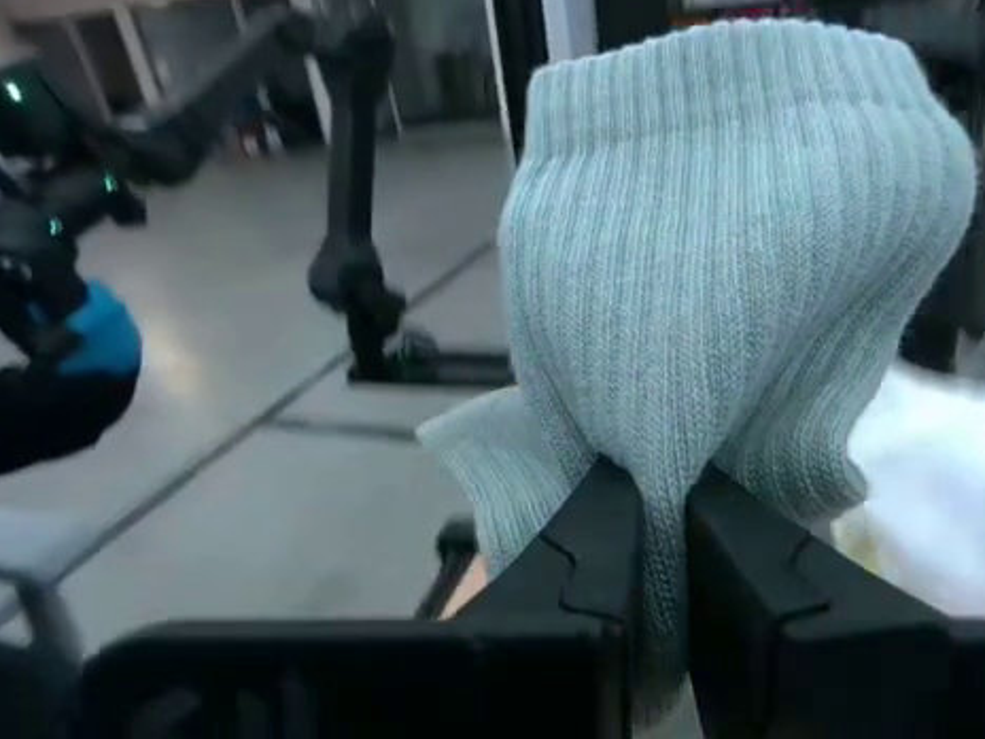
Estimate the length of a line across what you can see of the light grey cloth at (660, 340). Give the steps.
Actual size ≈ 5.8 cm
Endpoints: (504, 281), (857, 416)
Size in the image = sqrt((857 - 504)^2 + (416 - 281)^2) = 378 px
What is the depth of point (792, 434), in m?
0.103
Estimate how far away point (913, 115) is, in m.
0.101
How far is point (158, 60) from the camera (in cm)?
491.4
